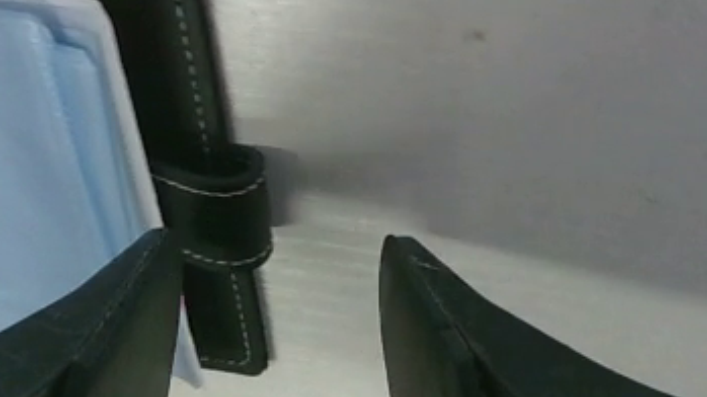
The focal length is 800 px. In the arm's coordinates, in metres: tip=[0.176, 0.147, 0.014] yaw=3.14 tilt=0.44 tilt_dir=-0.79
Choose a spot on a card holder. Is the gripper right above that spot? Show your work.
Card holder: at (209, 179)
Where the gripper would land: (306, 194)
Gap right in the picture ≈ -0.016 m
Gap up in the picture ≈ 0.008 m
Picture right, in the arm's axes = (cos(yaw), sin(yaw)) = (cos(3.14), sin(3.14)) = (-1.000, 0.002)
Picture up, in the arm's axes = (-sin(yaw), cos(yaw)) = (-0.002, -1.000)
Move = gap right × picture right + gap up × picture up = -0.016 × (-1.000, 0.002) + 0.008 × (-0.002, -1.000) = (0.016, -0.008) m
Target = tip + move = (0.176, 0.147) + (0.016, -0.008) = (0.192, 0.139) m
Length of the move = √(0.016² + (-0.008)²) = 0.018 m
Lined up (within 0.02 m)? 0.018 < 0.02, so yes
